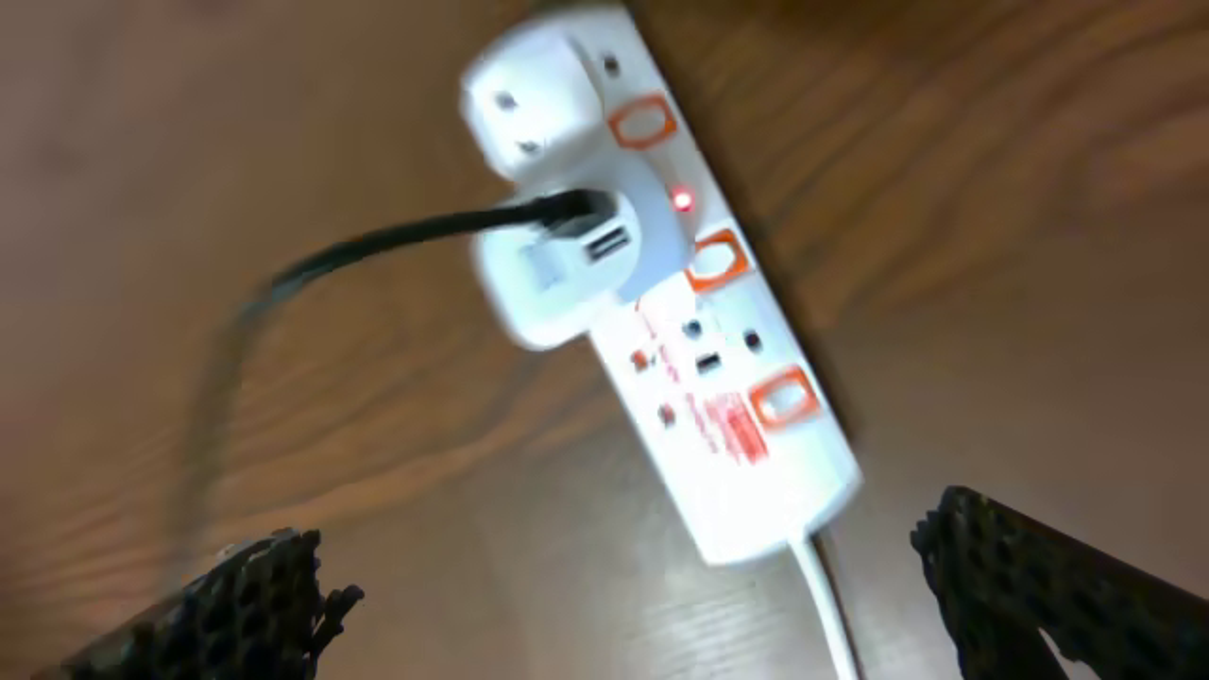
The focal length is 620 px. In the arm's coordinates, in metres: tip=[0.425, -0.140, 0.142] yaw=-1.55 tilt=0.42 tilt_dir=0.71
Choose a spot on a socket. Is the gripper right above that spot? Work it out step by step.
Socket: pixel (728, 386)
Where the gripper would land: (700, 398)
Offset right in the image: about 0.009 m
Offset up in the image: about 0.005 m
Image right, in the arm's axes = (cos(yaw), sin(yaw)) = (cos(-1.55), sin(-1.55)) = (0.021, -1.000)
Image up, in the arm's axes = (-sin(yaw), cos(yaw)) = (1.000, 0.021)
Move = offset right * image right + offset up * image up = 0.009 * (0.021, -1.000) + 0.005 * (1.000, 0.021) = (0.005, -0.009) m
Target = tip + move = (0.425, -0.140) + (0.005, -0.009) = (0.430, -0.149) m
Length of the move = sqrt(0.005^2 + (-0.009)^2) = 0.010 m
Lined up (within 0.02 m)? 0.010 < 0.02, so yes
